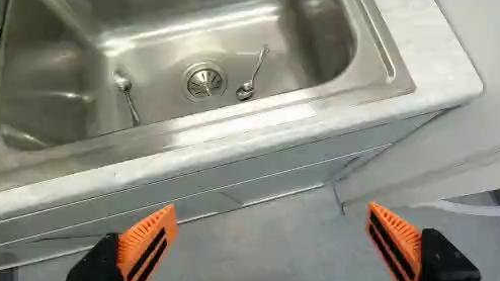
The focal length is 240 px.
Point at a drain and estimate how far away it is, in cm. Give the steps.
Position in the image: (204, 78)
Opposite edges: (186, 83), (225, 76)
Size in pixels = sqrt((225 - 186)^2 + (83 - 76)^2) = 40 px
Real size ≈ 9.3 cm
Distance = focal length * real size / size in pixels = 240 * 9.3 / 40 = 55.8 cm
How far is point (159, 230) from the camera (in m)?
0.157
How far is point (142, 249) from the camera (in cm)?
13.6
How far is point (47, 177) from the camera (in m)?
0.301
